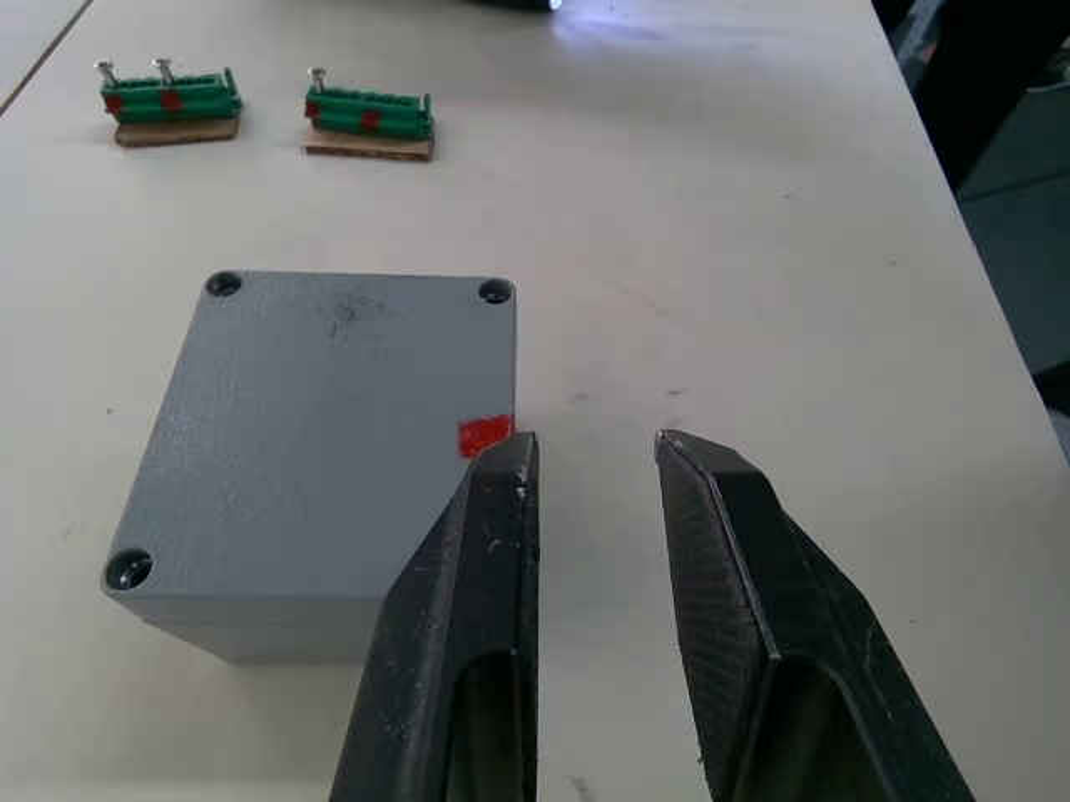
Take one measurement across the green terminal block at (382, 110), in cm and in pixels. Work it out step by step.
Actual size ≈ 4.7 cm
Endpoints: (305, 95), (431, 120)
Apparent size = √((431 - 305)² + (120 - 95)²) = 128 px
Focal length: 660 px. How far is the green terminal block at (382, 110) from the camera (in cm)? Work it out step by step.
Distance = focal length · actual size / apparent size = 660 · 4.7 / 128 = 24.2 cm
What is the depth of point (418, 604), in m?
0.065
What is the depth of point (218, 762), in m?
0.141
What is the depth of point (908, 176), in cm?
27.4
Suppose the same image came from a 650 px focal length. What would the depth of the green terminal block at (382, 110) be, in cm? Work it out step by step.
Distance = focal length · actual size / apparent size = 650 · 4.7 / 128 = 23.9 cm
